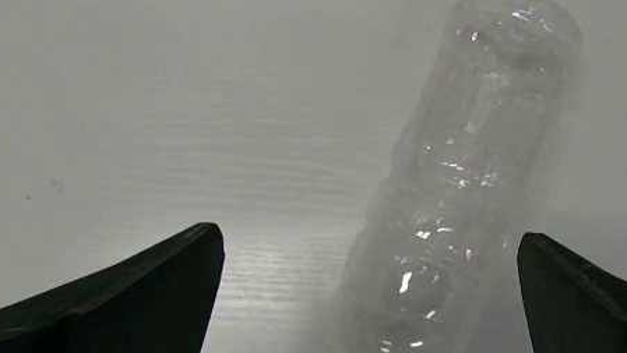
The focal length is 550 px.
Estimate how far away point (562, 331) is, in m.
0.112
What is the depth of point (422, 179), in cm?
27.9
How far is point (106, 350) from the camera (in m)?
0.092
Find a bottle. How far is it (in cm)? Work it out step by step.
Pixel: (425, 257)
Opposite edges: (372, 198), (504, 255)
Apparent size = √((504 − 372)² + (255 − 198)²) = 144 px
Actual size ≈ 7.1 cm
Distance = focal length × actual size ÷ apparent size = 550 × 7.1 ÷ 144 = 27.1 cm
